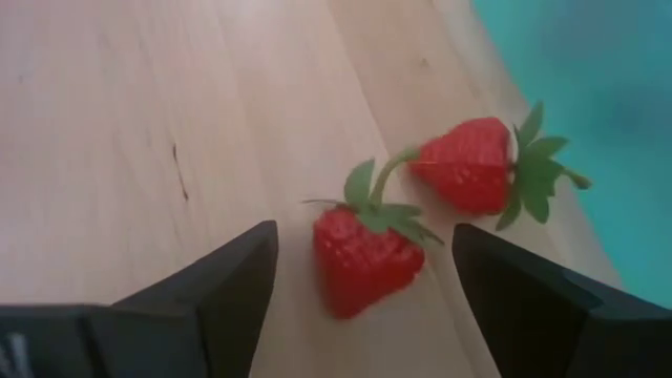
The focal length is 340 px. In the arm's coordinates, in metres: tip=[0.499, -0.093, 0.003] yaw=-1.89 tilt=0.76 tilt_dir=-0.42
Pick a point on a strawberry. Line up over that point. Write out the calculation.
Strawberry: at (370, 235)
Where the gripper would land: (368, 246)
Gap right in the image ≈ -0.003 m
Gap up in the image ≈ -0.001 m
Image right, in the arm's axes = (cos(yaw), sin(yaw)) = (cos(-1.89), sin(-1.89)) = (-0.314, -0.949)
Image up, in the arm's axes = (-sin(yaw), cos(yaw)) = (0.949, -0.314)
Move = gap right × image right + gap up × image up = -0.003 × (-0.314, -0.949) + (-0.001) × (0.949, -0.314) = (0.000, 0.003) m
New position = tip + move = (0.499, -0.093) + (0.000, 0.003) = (0.499, -0.090) m
Length of the move = √(0.000² + 0.003²) = 0.003 m
Lined up to begin with (within 0.02 m)? 0.003 < 0.02, so yes
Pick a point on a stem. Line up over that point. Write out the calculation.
Stem: at (410, 153)
Where the gripper would land: (368, 246)
Gap right in the image ≈ 0.018 m
Gap up in the image ≈ 0.038 m
Image right, in the arm's axes = (cos(yaw), sin(yaw)) = (cos(-1.89), sin(-1.89)) = (-0.314, -0.949)
Image up, in the arm's axes = (-sin(yaw), cos(yaw)) = (0.949, -0.314)
Move = gap right × image right + gap up × image up = 0.018 × (-0.314, -0.949) + 0.038 × (0.949, -0.314) = (0.030, -0.029) m
New position = tip + move = (0.499, -0.093) + (0.030, -0.029) = (0.529, -0.122) m
Length of the move = √(0.030² + (-0.029)²) = 0.042 m
Lined up to begin with (within 0.02 m)? 0.042 ≥ 0.02, so no
